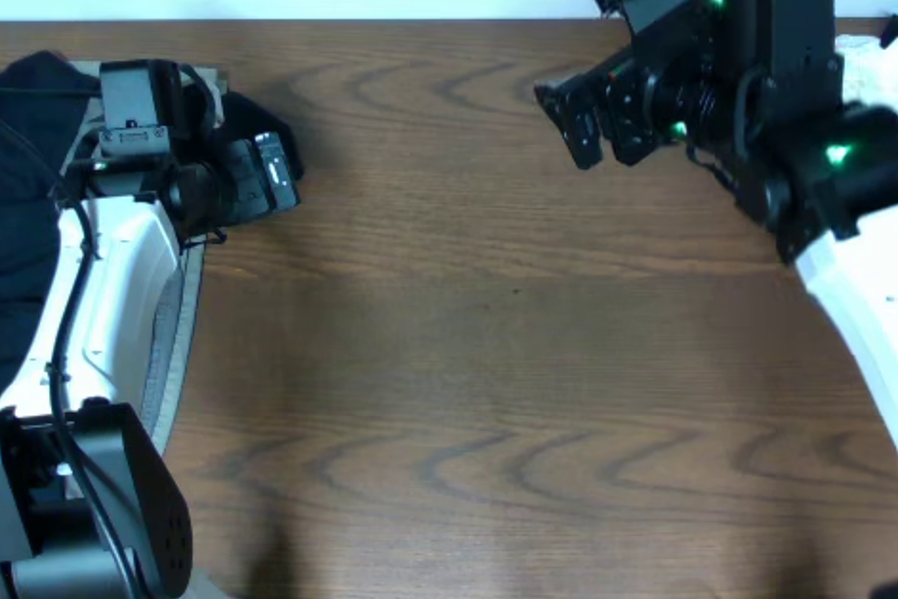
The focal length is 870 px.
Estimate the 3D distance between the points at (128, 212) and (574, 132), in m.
0.300
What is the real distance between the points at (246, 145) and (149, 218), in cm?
21.1
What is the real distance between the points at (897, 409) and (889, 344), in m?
0.036
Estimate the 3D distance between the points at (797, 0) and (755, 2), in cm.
2.3
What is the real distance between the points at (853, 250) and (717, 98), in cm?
14.4
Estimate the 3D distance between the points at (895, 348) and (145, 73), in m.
0.526
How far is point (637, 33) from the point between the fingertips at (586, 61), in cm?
4.7
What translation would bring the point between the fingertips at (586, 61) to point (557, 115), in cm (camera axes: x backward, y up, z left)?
2.7, -4.8, 2.5
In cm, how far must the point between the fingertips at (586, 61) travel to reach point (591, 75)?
9.6
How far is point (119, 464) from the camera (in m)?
0.439
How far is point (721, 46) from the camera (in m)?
0.496
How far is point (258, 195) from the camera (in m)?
0.760
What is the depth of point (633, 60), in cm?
57.9
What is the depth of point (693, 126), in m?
0.551
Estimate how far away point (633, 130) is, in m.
0.595
